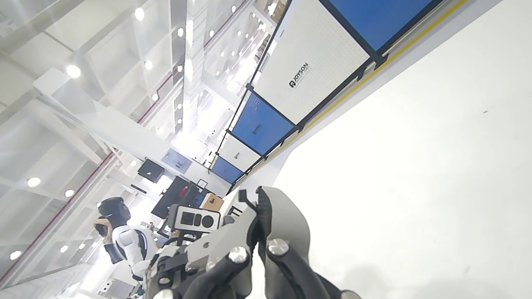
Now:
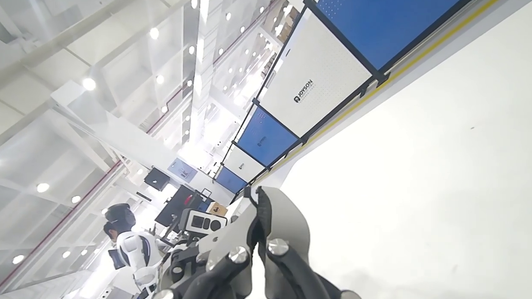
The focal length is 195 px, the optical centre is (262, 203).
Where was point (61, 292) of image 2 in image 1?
[62, 285]
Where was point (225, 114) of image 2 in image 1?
[218, 101]
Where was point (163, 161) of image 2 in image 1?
[157, 152]
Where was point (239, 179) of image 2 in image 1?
[235, 168]
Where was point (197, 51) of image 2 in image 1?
[186, 33]
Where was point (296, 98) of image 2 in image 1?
[291, 83]
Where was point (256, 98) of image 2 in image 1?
[250, 84]
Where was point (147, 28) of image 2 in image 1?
[132, 9]
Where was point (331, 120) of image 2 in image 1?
[328, 105]
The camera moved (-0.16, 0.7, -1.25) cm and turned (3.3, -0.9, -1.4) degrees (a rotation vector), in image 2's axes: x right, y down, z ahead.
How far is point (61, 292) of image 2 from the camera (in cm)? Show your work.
Match in image 1: (62, 285)
Lens distortion: too large to triangulate
Depth ≈ 549.0 cm
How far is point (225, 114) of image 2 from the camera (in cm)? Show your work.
Match in image 1: (218, 101)
Lens distortion: small
Without the rotation = (218, 101) rotated by (-3.3, 0.9, 1.4) degrees = (225, 114)
Shift in x = 225 - 225 = 0 px, too small to triangulate
Depth ≈ 640.4 cm
